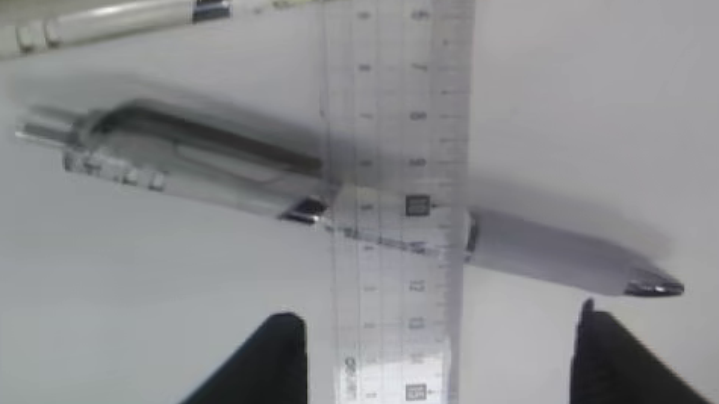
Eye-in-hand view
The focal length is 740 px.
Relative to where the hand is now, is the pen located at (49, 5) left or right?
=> Left
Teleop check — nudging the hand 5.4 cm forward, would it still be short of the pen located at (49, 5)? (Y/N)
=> N
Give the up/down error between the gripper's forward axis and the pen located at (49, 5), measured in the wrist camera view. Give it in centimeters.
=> Up 5.2 cm
